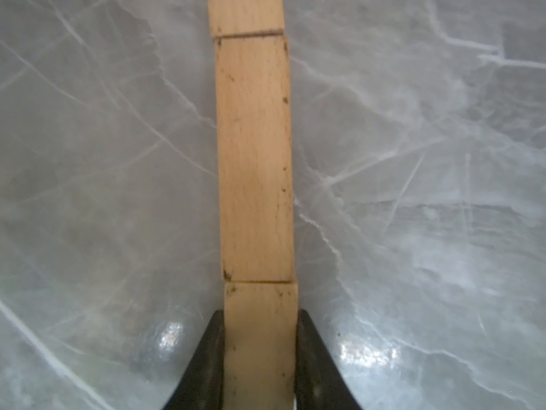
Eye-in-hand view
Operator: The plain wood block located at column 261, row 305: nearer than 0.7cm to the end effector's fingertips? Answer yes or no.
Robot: No
